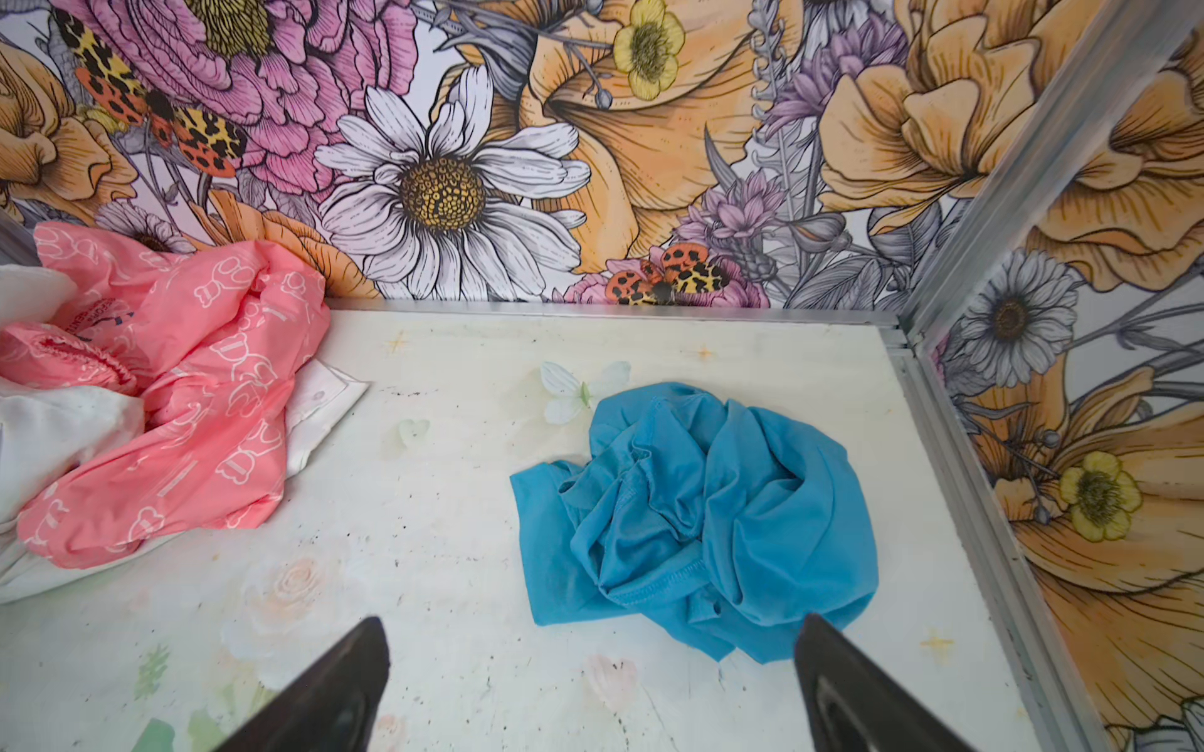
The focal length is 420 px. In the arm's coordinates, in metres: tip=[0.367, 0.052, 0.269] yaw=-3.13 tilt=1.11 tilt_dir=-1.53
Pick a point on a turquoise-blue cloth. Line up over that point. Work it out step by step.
Turquoise-blue cloth: pixel (708, 526)
Spot straight below the gripper: (610, 705)
Gap right in the image: about 0.074 m
Gap up in the image: about 0.091 m
Image right, in the arm's axes = (cos(yaw), sin(yaw)) = (cos(-3.13), sin(-3.13)) = (-1.000, -0.012)
Image up, in the arm's axes = (-sin(yaw), cos(yaw)) = (0.012, -1.000)
Move = gap right * image right + gap up * image up = 0.074 * (-1.000, -0.012) + 0.091 * (0.012, -1.000) = (-0.073, -0.092) m
Target = tip + move = (0.367, 0.052) + (-0.073, -0.092) = (0.294, -0.040) m
Distance to move = sqrt((-0.073)^2 + (-0.092)^2) = 0.117 m
Lined up to begin with (within 0.02 m)? 0.117 >= 0.02, so no
